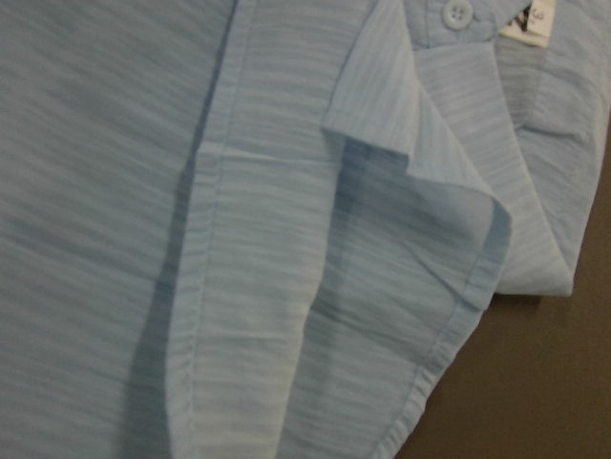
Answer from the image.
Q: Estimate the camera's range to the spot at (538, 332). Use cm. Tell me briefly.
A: In this image, the depth of the spot at (538, 332) is roughly 18.1 centimetres.
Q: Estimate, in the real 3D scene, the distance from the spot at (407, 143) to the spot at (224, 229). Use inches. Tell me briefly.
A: The straight-line distance between the spot at (407, 143) and the spot at (224, 229) is 2.8 inches.
